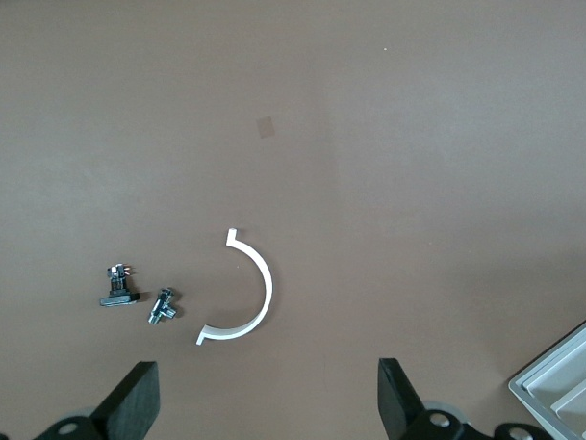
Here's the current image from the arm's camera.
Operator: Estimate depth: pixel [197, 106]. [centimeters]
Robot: ~57.9 cm
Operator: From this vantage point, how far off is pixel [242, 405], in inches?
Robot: ~24.2 in
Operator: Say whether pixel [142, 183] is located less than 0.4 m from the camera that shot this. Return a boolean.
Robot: false
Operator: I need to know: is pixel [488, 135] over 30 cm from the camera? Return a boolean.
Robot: true
